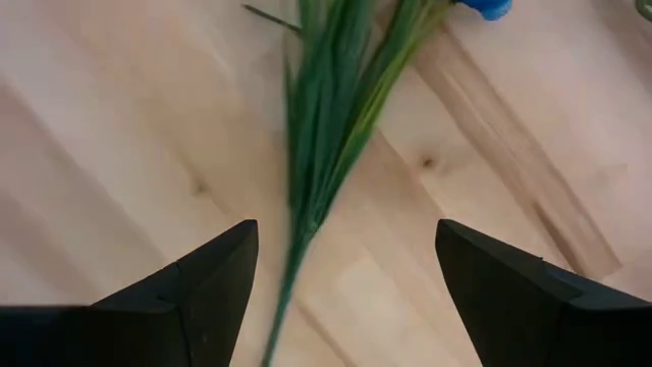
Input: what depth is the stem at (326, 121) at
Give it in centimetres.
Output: 15.6 centimeters
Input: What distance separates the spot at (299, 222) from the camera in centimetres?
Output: 17.4 centimeters
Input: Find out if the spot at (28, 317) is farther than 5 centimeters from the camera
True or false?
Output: False
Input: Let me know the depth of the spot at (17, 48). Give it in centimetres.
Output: 17.3 centimeters
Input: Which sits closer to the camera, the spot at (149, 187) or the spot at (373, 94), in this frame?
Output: The spot at (373, 94)
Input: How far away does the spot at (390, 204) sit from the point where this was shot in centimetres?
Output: 17.7 centimeters
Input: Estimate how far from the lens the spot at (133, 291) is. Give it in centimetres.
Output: 6.2 centimeters
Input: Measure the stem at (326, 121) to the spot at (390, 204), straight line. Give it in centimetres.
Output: 5.7 centimeters
